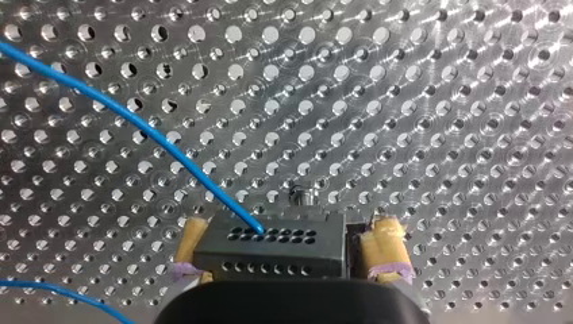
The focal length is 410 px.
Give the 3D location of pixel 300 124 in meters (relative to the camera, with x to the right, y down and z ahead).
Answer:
(0.008, -0.029, 0.243)

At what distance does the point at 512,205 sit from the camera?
0.870 feet

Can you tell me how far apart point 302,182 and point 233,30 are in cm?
10.0

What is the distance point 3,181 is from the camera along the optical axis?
26.1 cm

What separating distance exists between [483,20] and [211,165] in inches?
6.84

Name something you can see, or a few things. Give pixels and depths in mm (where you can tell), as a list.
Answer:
- perforated table (439, 101): 236 mm
- black connector (270, 254)
- blue cable (135, 122)

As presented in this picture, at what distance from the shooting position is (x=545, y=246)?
27.8cm

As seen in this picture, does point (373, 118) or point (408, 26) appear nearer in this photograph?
point (408, 26)

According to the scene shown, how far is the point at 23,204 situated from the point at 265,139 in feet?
0.547

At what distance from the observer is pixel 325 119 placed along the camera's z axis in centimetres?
24.1

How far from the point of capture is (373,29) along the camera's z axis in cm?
21.9

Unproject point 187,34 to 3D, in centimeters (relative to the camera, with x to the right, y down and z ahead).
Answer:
(-5.5, -7.6, 22.2)

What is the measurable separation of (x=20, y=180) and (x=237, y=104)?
15.0 centimetres

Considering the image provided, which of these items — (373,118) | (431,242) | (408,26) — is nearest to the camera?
(408,26)

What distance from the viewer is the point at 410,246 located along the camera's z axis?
0.281m

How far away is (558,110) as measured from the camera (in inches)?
9.36

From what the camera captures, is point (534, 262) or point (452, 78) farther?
point (534, 262)

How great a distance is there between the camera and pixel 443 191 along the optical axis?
261 millimetres
